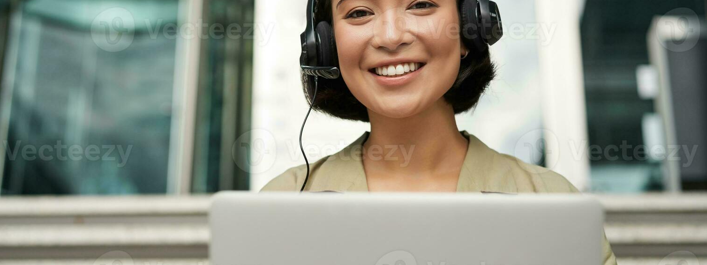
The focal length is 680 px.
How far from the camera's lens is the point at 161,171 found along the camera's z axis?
4.43 metres

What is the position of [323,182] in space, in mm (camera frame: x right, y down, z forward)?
(-49, 85, 1151)

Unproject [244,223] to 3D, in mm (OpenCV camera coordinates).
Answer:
(-117, 97, 734)

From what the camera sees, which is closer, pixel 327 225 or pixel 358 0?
pixel 327 225

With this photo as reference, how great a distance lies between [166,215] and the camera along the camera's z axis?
3.00 metres

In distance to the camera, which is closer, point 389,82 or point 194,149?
point 389,82

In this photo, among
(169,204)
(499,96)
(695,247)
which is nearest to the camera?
(695,247)

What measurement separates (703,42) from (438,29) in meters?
3.70

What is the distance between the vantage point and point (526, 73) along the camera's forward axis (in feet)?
13.5

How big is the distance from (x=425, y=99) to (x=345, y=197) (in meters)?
0.39

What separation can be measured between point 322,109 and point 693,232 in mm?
1806

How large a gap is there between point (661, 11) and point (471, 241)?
422 cm

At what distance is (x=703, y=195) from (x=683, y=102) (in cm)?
142

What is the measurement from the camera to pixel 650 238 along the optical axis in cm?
250

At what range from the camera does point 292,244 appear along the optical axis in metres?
0.73

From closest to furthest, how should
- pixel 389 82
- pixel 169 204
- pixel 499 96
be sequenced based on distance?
pixel 389 82 < pixel 169 204 < pixel 499 96

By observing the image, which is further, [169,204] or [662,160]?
[662,160]

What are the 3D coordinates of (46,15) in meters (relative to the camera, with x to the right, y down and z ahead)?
(-2.16, -0.82, 4.88)

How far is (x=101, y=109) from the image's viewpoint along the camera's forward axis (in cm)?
479

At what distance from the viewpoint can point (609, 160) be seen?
4205 mm

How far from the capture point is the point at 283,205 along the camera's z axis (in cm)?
72

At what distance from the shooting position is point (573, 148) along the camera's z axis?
3983 millimetres

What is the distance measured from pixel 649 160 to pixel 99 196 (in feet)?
10.4
